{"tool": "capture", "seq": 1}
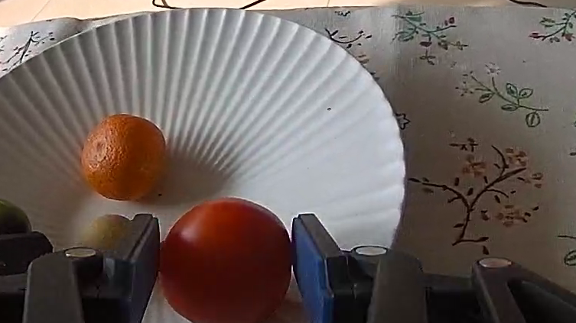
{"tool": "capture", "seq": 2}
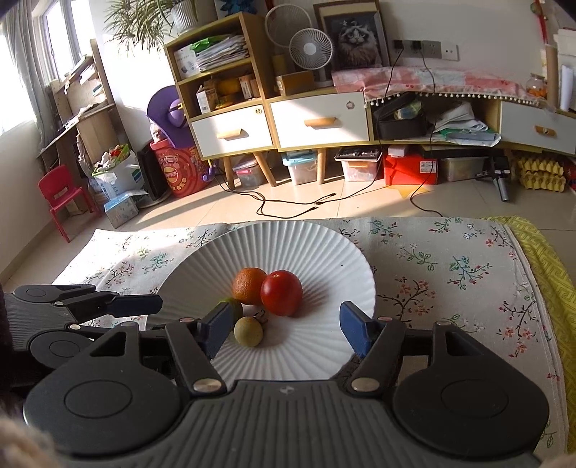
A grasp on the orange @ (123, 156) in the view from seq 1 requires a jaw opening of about 3.7 cm.
